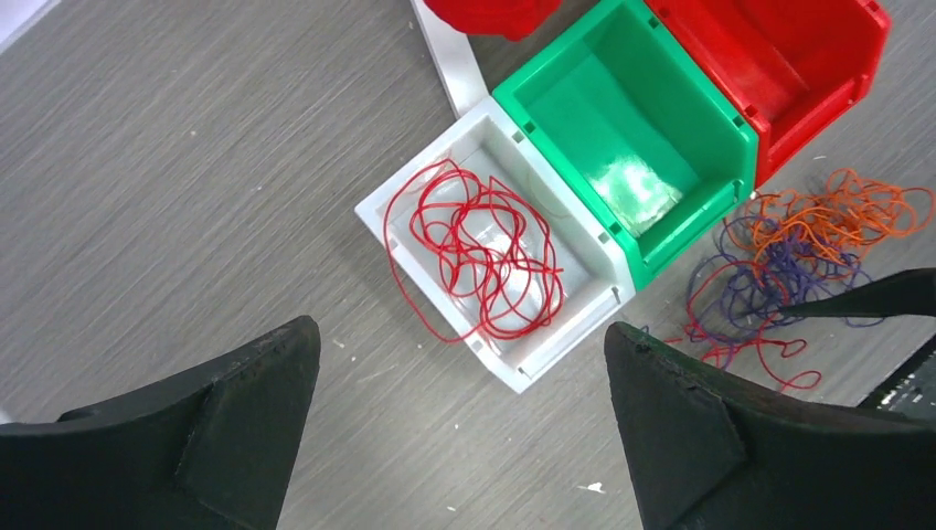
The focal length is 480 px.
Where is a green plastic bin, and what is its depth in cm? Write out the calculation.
Position in the image: (618, 109)
Opposite edges: (555, 40), (710, 227)
Size in the image = √((710 - 555)² + (227 - 40)²) = 243 px
Actual size ≈ 18.2 cm
Distance = focal length · actual size / size in the image = 480 · 18.2 / 243 = 36.0 cm
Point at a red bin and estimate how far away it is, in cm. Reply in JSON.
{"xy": [788, 52], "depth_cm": 38.9}
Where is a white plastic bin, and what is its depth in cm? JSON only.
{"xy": [518, 359], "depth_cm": 36.1}
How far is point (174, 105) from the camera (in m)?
0.39
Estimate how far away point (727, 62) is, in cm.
39.7
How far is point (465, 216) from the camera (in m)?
0.39
